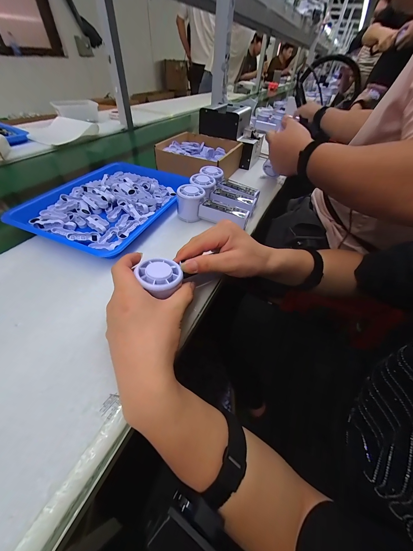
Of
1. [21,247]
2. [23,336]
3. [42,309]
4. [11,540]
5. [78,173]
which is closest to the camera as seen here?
[11,540]

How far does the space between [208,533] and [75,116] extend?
131.4 centimetres

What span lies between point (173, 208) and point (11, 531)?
0.450 m

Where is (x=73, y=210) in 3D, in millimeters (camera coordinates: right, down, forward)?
(-277, -135, 428)

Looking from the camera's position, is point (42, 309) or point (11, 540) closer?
point (11, 540)

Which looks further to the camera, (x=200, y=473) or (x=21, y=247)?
(x=21, y=247)

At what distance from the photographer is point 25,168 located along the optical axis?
65.8 cm

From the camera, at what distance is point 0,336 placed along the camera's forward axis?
0.828 ft

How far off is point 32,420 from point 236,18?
96.51 inches

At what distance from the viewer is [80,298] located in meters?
0.292

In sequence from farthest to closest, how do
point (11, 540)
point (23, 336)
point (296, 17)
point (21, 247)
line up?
point (296, 17), point (21, 247), point (23, 336), point (11, 540)

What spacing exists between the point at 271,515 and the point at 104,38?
134.1cm

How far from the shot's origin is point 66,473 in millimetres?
170

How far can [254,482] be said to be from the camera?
0.655 ft

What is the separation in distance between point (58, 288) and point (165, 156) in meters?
0.440

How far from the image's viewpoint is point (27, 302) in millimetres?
284

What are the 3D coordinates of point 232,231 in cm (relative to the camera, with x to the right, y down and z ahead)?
(3.5, -5.8, 27.3)

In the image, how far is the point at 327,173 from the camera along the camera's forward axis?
0.341 metres

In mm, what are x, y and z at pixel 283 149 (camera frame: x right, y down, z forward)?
(165, -270, 444)

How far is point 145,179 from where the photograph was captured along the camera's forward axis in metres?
0.554

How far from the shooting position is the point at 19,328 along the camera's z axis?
0.259m

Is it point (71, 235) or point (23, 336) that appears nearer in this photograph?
point (23, 336)

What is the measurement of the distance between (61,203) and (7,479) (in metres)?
0.422
